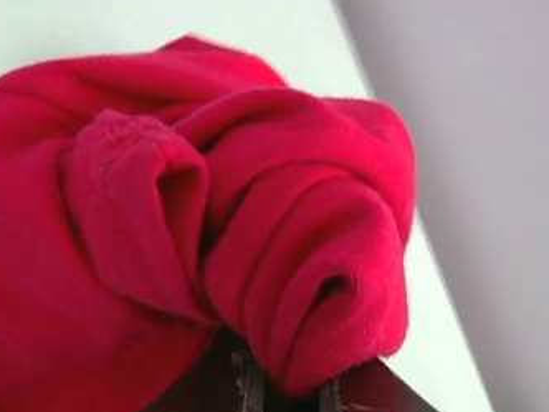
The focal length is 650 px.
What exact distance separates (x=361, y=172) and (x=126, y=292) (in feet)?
0.156

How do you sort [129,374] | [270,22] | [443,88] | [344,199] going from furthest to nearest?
[443,88], [270,22], [129,374], [344,199]

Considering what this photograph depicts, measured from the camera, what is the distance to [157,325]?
0.125 m

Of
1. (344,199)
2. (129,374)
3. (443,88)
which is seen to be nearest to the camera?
(344,199)

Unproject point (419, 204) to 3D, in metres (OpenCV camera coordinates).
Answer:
(0.188, -0.002, 0.833)

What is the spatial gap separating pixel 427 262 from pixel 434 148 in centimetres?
14.8

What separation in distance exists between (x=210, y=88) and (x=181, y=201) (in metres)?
0.033

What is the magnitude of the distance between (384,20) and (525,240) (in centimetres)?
32.1

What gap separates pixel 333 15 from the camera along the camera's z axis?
770 mm

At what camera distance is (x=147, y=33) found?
22.74 inches

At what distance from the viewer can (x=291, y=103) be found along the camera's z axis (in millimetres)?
115

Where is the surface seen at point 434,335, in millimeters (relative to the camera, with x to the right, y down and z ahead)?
(182, 147, 724)

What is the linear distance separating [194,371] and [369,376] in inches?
1.02

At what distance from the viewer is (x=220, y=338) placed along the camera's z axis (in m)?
0.117

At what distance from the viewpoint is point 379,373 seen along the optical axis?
9.5 centimetres

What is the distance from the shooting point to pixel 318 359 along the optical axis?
3.76 inches

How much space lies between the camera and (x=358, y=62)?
0.777 metres

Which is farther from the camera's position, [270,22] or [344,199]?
[270,22]

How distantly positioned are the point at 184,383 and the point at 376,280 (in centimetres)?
3.3

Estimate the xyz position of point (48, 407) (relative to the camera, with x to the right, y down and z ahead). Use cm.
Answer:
(-4.6, 4.1, 13.2)

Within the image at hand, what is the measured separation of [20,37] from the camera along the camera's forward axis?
49.5cm

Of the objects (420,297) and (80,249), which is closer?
(80,249)

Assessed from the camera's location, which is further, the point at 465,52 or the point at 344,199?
the point at 465,52
